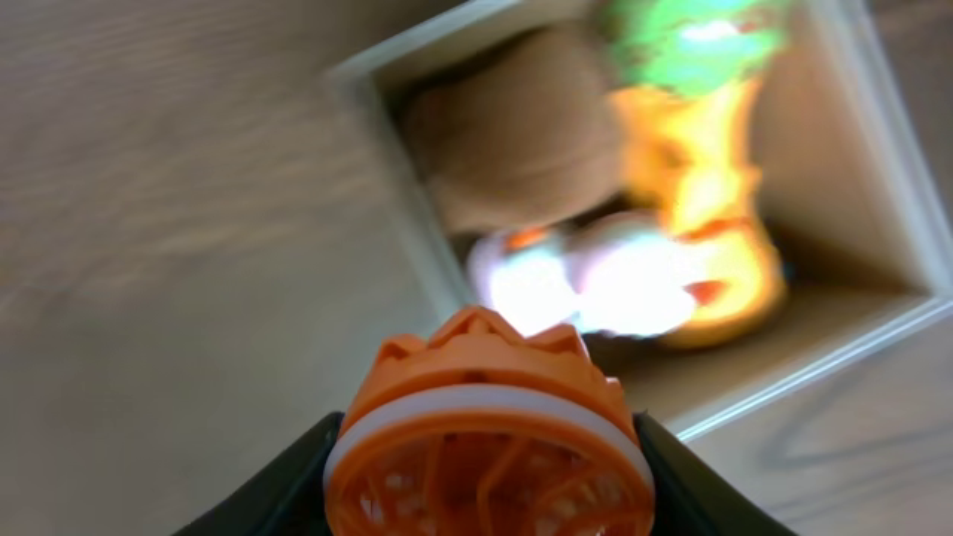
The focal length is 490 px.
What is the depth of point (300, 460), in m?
0.07
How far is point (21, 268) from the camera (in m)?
0.27
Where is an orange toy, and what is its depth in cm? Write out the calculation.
Pixel: (487, 445)
Endpoints: (344, 422), (632, 422)
Size in the image = 632 - 344 = 288 px
Physical size ~ 4.5 cm
Distance = focal length * physical size / size in the image = 490 * 4.5 / 288 = 7.7 cm
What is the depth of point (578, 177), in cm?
20.5
